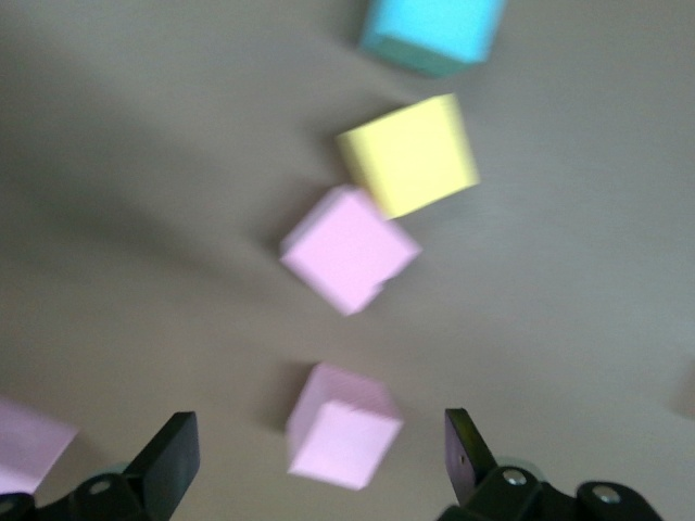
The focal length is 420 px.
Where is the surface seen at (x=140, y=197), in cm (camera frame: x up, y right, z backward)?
(4.6, -14.7, -29.3)

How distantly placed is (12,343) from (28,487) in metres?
0.10

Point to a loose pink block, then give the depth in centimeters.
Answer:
(342,434), 30.2 centimeters

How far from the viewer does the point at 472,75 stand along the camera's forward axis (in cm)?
31.0

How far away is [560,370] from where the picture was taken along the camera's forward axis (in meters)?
0.39

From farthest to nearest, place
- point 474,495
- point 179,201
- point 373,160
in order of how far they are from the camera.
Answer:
point 179,201
point 373,160
point 474,495

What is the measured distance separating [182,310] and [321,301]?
4.17 inches

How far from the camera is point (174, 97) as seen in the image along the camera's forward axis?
281 millimetres

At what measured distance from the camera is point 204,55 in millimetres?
278

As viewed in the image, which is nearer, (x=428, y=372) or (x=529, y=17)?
(x=529, y=17)

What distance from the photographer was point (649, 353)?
1.323 ft

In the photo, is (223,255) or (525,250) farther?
(525,250)

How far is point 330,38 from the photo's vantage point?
0.29m

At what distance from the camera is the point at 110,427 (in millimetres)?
331

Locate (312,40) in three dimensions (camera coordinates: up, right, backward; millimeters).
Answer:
(152, -26, -287)

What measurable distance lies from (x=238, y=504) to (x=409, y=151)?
332 millimetres

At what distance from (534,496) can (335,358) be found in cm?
26.0

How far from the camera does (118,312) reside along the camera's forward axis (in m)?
0.31
